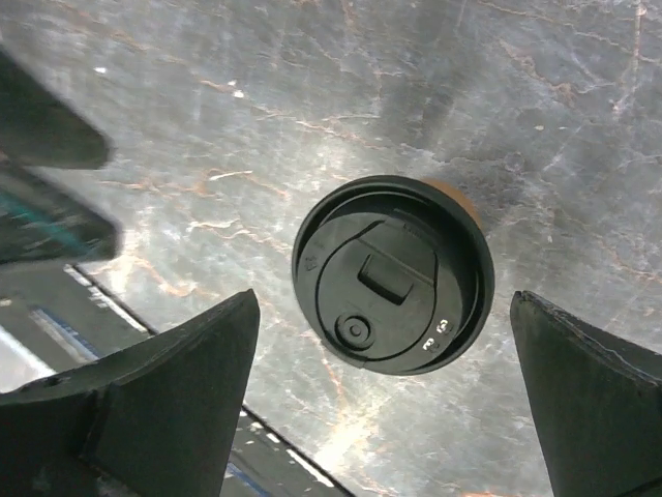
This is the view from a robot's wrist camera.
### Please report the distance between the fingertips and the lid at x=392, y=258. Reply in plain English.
That's about 3 centimetres.

